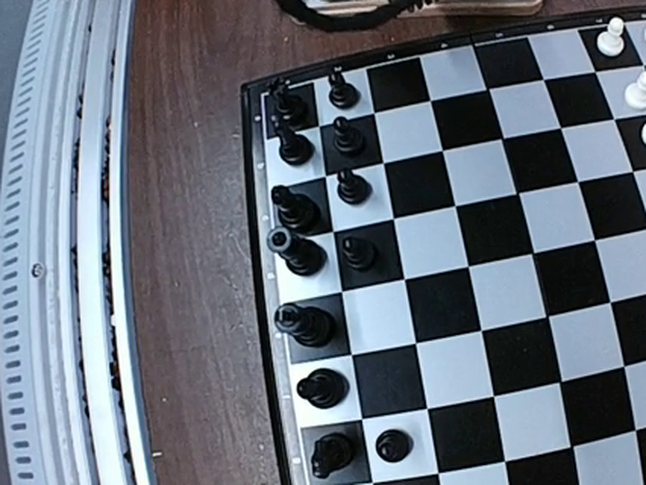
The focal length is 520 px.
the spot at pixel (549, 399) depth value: 21.2 cm
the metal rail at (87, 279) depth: 32.0 cm
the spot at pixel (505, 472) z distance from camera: 20.9 cm
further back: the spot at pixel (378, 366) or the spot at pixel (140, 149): the spot at pixel (140, 149)
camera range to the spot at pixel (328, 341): 24.8 cm
